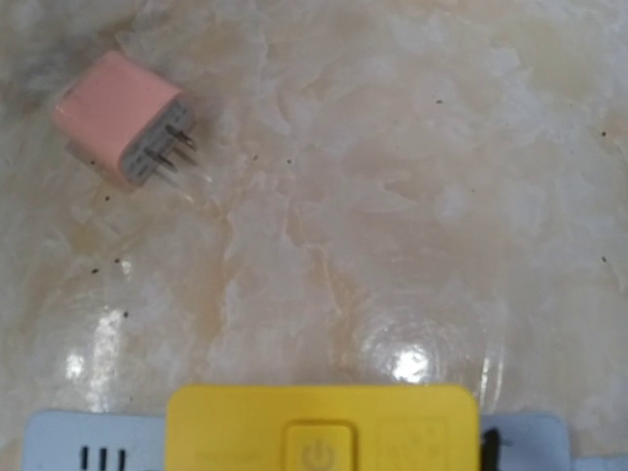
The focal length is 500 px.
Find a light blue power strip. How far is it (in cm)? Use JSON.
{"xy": [531, 442], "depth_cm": 13.8}
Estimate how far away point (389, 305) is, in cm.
18.2
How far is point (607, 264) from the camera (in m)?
0.184
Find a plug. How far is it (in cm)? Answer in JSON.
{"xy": [123, 115], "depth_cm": 18.4}
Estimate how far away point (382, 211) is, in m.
0.195
